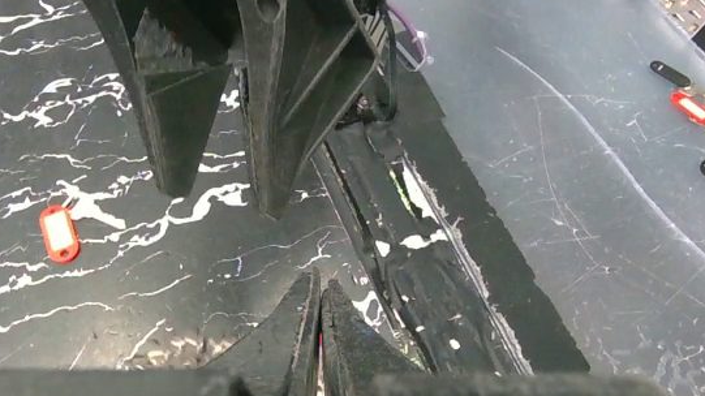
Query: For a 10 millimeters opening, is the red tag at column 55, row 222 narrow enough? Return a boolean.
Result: False
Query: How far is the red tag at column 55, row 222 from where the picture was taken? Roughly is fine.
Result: Approximately 39 centimeters
